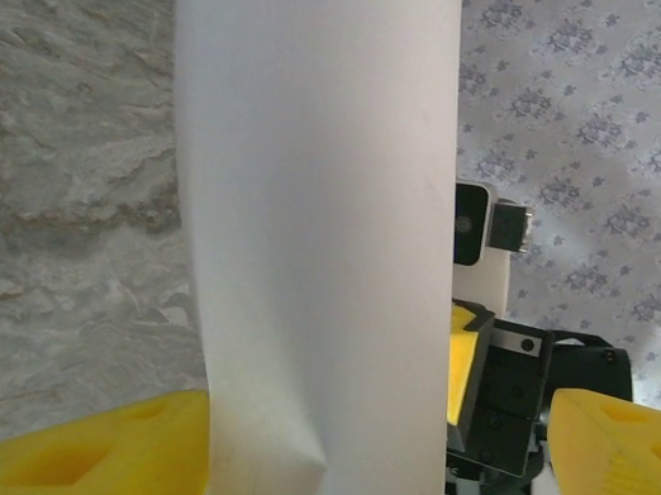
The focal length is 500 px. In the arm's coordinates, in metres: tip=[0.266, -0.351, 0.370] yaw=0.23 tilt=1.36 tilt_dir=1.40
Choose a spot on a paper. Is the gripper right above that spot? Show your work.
Paper: at (315, 70)
Going straight down, the gripper lands at: (381, 416)
Error right in the image: about -0.047 m
Error up in the image: about 0.039 m
Image right, in the arm's axes = (cos(yaw), sin(yaw)) = (cos(0.23), sin(0.23)) = (0.974, 0.228)
Image up, in the arm's axes = (-sin(yaw), cos(yaw)) = (-0.228, 0.974)
Move = error right * image right + error up * image up = -0.047 * (0.974, 0.228) + 0.039 * (-0.228, 0.974) = (-0.055, 0.027) m
New position = tip + move = (0.266, -0.351) + (-0.055, 0.027) = (0.211, -0.324) m
Distance to move = sqrt((-0.055)^2 + 0.027^2) = 0.061 m
Lined up (within 0.02 m)? 0.061 >= 0.02, so no
